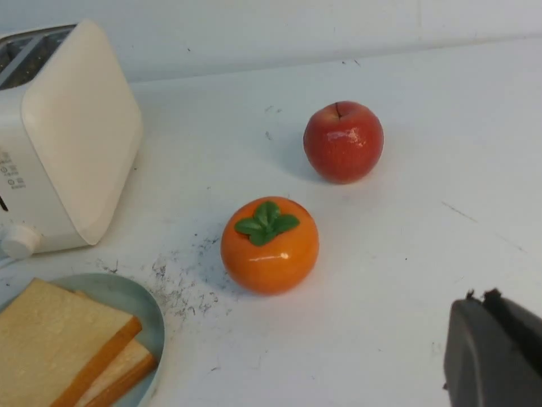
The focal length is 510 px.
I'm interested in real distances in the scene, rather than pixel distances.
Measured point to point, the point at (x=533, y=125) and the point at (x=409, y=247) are 0.22 metres apart.
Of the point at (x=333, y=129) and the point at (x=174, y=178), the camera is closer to the point at (x=333, y=129).
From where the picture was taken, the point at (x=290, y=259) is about 0.39 metres away.
